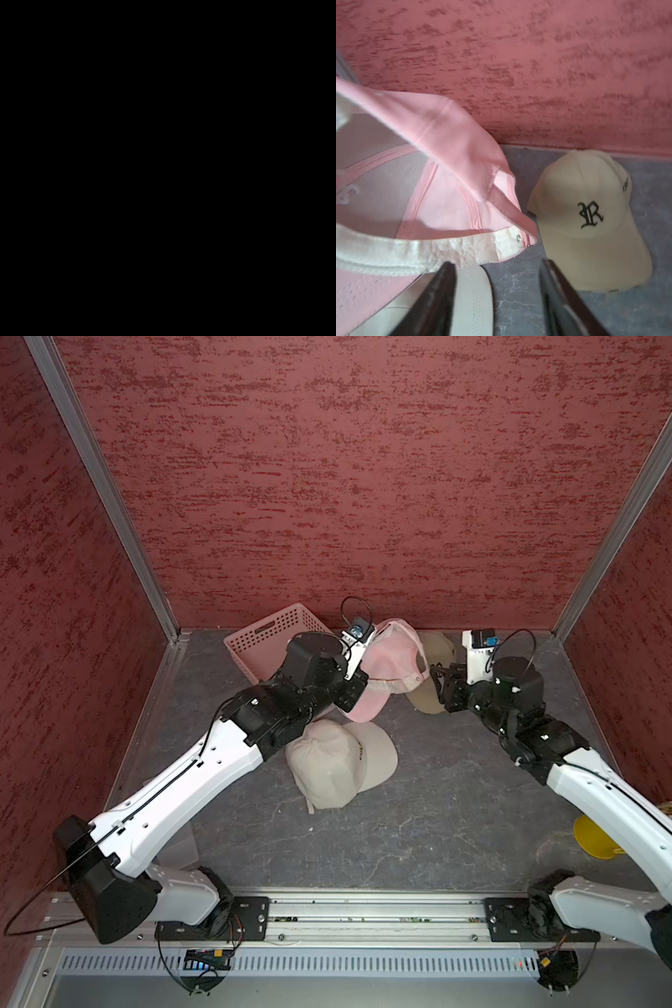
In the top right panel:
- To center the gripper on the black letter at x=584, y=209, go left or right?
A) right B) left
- A)
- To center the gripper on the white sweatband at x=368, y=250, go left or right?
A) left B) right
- A)
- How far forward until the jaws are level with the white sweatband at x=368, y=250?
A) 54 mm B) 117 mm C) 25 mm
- A)
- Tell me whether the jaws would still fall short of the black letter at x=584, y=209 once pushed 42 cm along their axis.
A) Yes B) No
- B)
